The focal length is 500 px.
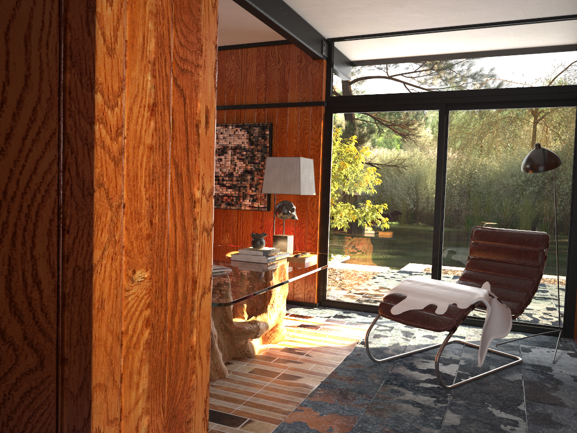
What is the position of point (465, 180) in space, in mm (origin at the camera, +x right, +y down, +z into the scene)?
(1549, -313, 4368)

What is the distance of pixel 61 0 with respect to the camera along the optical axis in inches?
26.1

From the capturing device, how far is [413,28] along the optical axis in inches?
173

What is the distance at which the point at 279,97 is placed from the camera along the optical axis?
491cm

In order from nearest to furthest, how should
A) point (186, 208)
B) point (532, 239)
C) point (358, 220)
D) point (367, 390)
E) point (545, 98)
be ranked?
point (186, 208), point (367, 390), point (532, 239), point (545, 98), point (358, 220)

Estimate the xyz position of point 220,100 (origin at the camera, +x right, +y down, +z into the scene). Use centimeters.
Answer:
(-71, -120, 517)

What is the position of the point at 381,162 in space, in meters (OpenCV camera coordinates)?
(0.86, -0.50, 4.61)

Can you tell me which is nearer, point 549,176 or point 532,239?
point 532,239

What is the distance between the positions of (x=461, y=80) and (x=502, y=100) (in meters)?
0.39

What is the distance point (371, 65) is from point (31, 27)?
14.1ft

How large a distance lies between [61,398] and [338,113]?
4.31 m

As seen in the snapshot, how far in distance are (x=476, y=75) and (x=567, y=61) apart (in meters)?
0.68

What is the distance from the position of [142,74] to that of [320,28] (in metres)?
3.97

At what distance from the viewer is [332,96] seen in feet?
15.7

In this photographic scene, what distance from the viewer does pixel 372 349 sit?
11.8 feet

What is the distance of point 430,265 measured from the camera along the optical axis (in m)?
4.47

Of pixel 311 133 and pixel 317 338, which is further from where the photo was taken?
pixel 311 133

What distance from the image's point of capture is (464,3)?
3.79m

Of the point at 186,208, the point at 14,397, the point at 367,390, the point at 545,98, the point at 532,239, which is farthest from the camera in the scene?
the point at 545,98

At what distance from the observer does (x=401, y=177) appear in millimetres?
4544

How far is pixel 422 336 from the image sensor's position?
3.95 metres

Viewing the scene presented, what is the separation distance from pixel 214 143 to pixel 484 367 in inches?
115

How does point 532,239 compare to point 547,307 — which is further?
point 547,307
